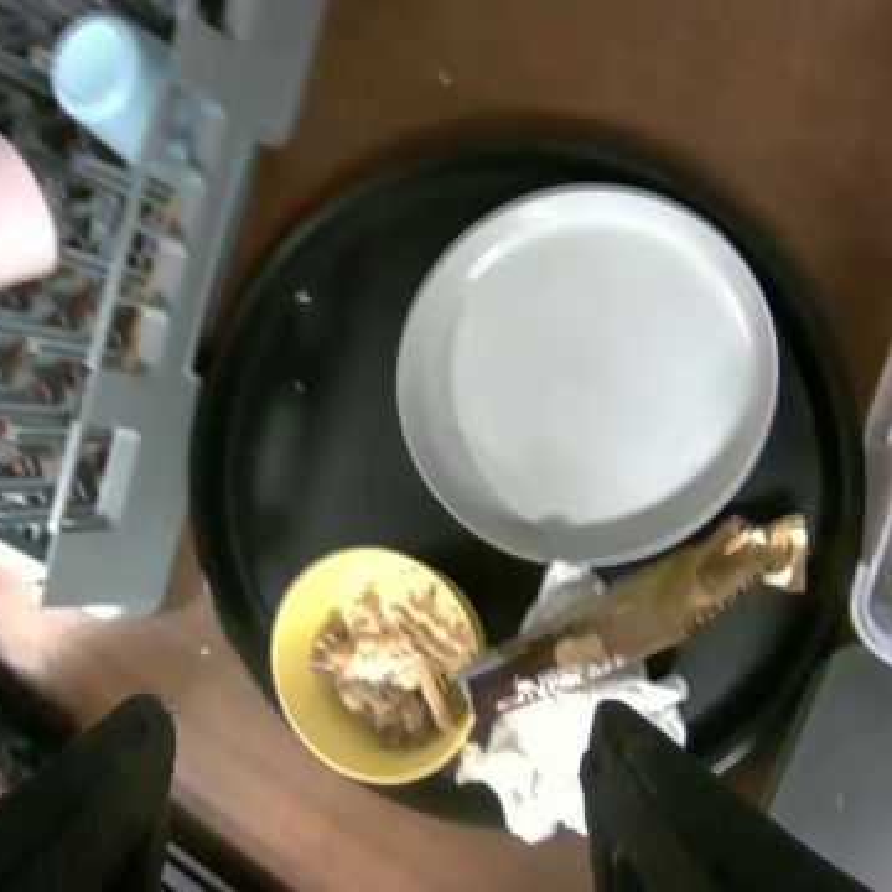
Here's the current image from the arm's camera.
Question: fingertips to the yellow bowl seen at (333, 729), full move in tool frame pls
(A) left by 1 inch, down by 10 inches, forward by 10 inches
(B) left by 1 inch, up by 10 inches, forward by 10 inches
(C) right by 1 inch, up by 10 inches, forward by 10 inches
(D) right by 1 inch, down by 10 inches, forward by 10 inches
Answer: (A) left by 1 inch, down by 10 inches, forward by 10 inches

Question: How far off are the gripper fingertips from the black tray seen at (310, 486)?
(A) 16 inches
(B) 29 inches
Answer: (A) 16 inches

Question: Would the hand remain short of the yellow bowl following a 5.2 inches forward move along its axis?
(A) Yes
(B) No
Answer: (A) Yes

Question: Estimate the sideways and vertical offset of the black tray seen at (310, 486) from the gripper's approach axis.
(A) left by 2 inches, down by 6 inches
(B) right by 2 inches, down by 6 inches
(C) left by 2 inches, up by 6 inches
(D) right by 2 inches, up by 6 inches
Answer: (A) left by 2 inches, down by 6 inches

